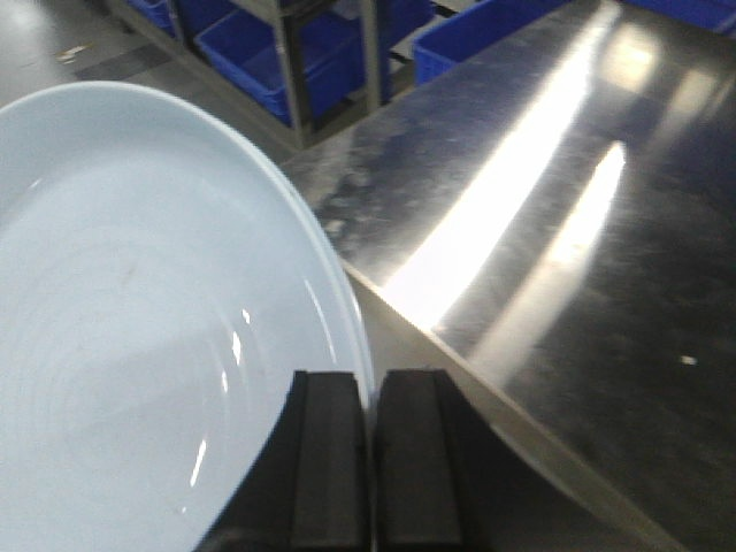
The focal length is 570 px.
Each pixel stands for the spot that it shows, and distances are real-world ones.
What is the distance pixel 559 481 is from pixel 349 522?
1.019ft

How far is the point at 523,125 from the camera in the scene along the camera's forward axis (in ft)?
1.849

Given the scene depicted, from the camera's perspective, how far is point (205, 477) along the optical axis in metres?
0.157

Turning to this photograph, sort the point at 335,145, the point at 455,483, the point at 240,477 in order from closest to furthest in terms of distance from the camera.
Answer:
the point at 455,483 → the point at 240,477 → the point at 335,145

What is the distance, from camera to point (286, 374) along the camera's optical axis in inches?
5.98

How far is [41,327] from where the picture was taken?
17.8cm

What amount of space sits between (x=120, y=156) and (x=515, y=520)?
0.147m

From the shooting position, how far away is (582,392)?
0.367 meters

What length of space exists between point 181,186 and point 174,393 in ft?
0.194

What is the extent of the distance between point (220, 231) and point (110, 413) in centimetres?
6.4

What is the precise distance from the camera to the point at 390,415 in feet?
0.318

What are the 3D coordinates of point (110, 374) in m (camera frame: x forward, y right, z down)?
(0.170, -0.076, 0.035)

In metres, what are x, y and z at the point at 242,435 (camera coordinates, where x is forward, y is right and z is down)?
(0.155, -0.034, 0.048)

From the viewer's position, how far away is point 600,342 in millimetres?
394

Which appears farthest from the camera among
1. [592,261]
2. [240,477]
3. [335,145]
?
[335,145]

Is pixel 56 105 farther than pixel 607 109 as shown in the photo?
No

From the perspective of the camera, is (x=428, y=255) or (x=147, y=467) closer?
(x=147, y=467)

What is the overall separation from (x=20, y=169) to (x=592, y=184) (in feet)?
1.478

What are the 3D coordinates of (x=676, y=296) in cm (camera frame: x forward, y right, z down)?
(42.2, 22.7, 2.9)

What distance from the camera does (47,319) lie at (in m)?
0.178

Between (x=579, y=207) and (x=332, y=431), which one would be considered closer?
(x=332, y=431)

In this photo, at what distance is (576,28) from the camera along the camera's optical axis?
69.5 centimetres

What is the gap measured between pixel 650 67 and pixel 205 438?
648 mm
